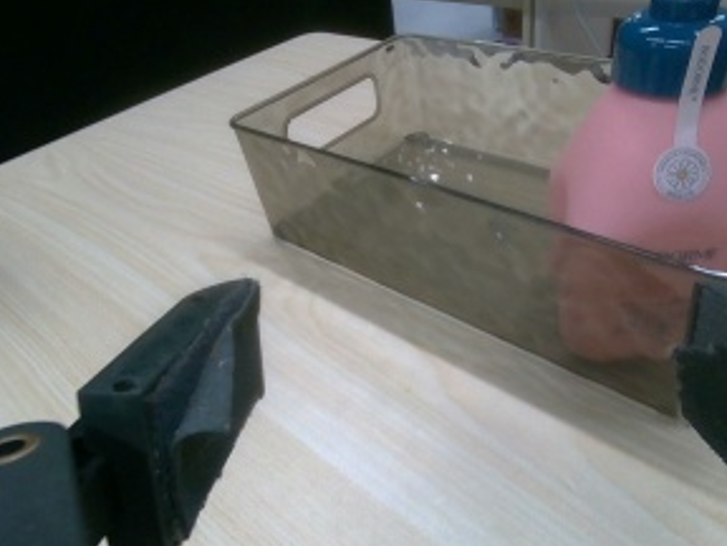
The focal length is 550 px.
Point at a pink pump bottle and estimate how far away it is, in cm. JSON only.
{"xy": [655, 175], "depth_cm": 17.7}
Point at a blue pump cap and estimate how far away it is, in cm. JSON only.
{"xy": [657, 31], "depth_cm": 16.7}
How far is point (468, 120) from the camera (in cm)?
38.5
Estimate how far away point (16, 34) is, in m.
0.790
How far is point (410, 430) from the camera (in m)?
0.226
